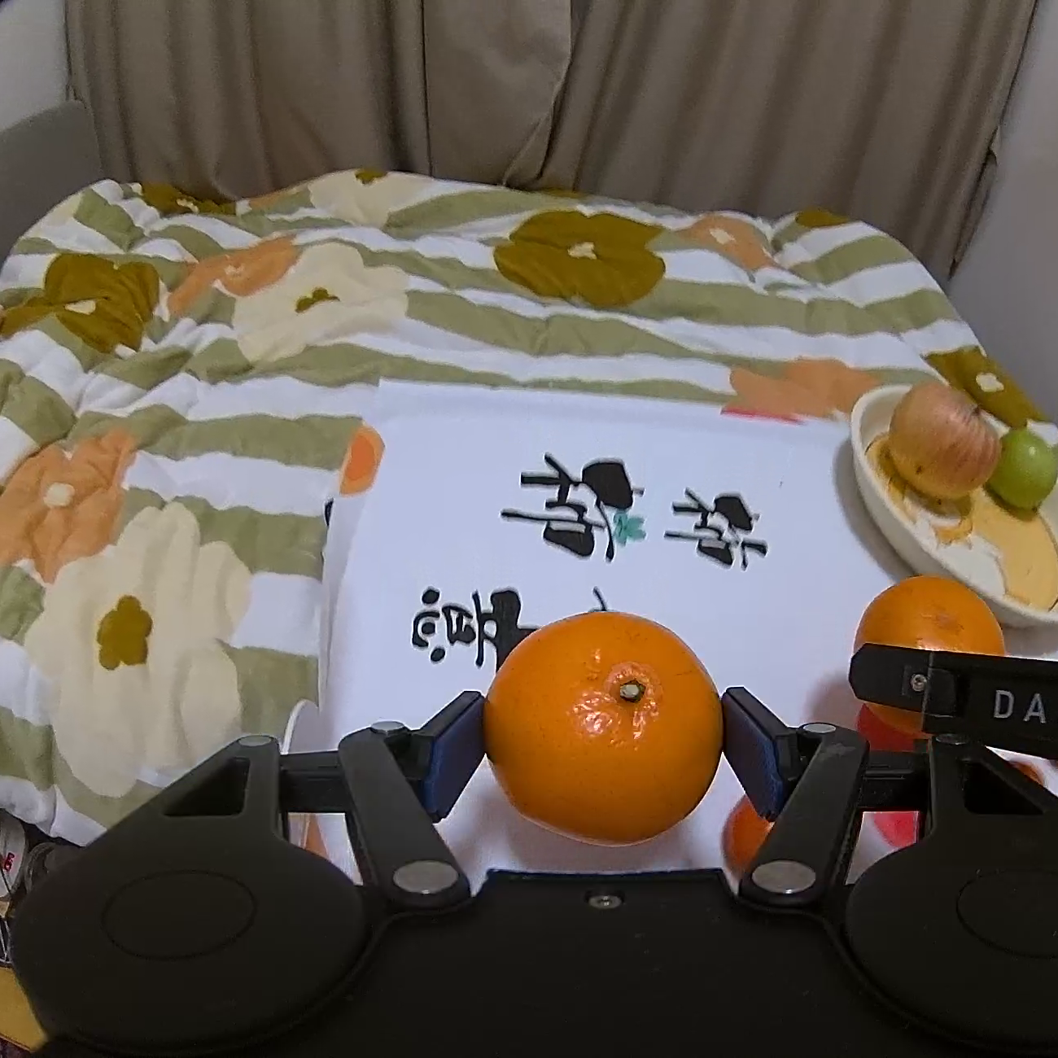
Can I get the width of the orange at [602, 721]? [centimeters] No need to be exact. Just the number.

6

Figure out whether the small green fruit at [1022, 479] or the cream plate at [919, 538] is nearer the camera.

cream plate

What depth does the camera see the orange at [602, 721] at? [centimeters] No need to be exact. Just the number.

13

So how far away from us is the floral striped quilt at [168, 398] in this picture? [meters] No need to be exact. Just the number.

0.59

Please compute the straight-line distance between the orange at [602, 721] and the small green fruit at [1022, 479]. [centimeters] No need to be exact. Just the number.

36

